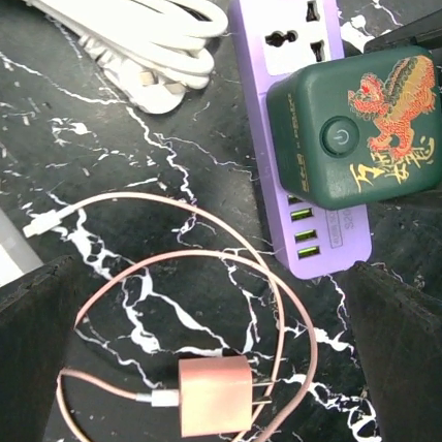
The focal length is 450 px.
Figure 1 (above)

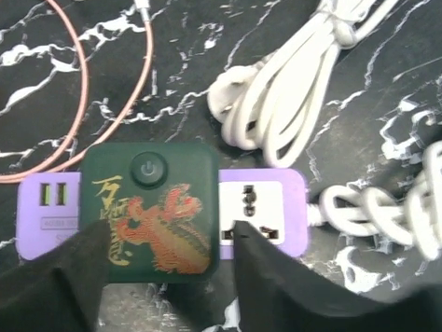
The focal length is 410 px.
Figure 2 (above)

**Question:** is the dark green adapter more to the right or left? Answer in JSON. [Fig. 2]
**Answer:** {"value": "left"}

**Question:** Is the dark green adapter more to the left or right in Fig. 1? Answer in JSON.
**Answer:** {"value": "right"}

